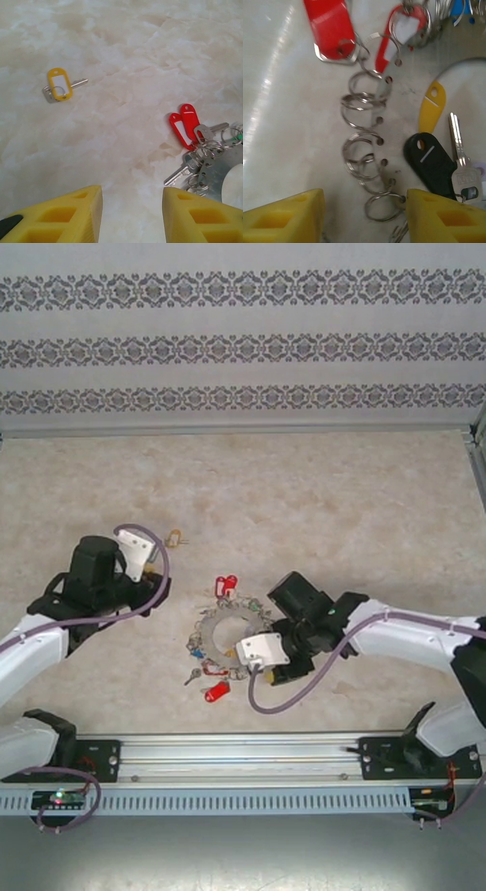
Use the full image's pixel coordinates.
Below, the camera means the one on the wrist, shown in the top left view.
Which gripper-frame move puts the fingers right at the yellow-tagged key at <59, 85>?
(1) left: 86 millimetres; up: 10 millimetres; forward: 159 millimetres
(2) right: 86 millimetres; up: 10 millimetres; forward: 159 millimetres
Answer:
1
